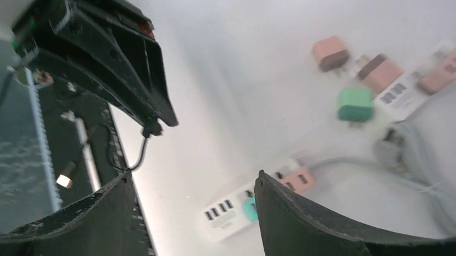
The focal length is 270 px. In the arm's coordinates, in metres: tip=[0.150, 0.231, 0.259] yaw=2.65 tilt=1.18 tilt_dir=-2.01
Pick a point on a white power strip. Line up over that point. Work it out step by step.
White power strip: pixel (228, 215)
Spot straight below the gripper: (217, 205)
Gap right in the image ≈ 0.014 m
Gap up in the image ≈ -0.014 m
Image right, in the arm's axes = (cos(yaw), sin(yaw)) = (cos(2.65), sin(2.65)) = (-0.882, 0.472)
Image up, in the arm's axes = (-sin(yaw), cos(yaw)) = (-0.472, -0.882)
Move = gap right · image right + gap up · image up = 0.014 · (-0.882, 0.472) + (-0.014) · (-0.472, -0.882) = (-0.006, 0.019) m
Goal = tip + move = (0.150, 0.231) + (-0.006, 0.019) = (0.144, 0.250) m
Length of the move = √((-0.006)² + 0.019²) = 0.01992 m
Lined up to begin with (within 0.02 m)? 0.01992 < 0.02, so yes
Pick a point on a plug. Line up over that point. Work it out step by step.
Plug: pixel (355, 98)
Spot straight below the gripper: (217, 205)
Gap right in the image ≈ 0.208 m
Gap up in the image ≈ 0.152 m
Image right, in the arm's axes = (cos(yaw), sin(yaw)) = (cos(2.65), sin(2.65)) = (-0.882, 0.472)
Image up, in the arm's axes = (-sin(yaw), cos(yaw)) = (-0.472, -0.882)
Move = gap right · image right + gap up · image up = 0.208 · (-0.882, 0.472) + 0.152 · (-0.472, -0.882) = (-0.255, -0.036) m
Goal = tip + move = (0.150, 0.231) + (-0.255, -0.036) = (-0.105, 0.195) m
Length of the move = √((-0.255)² + (-0.036)²) = 0.258 m
Lined up to begin with (within 0.02 m)? 0.258 ≥ 0.02, so no
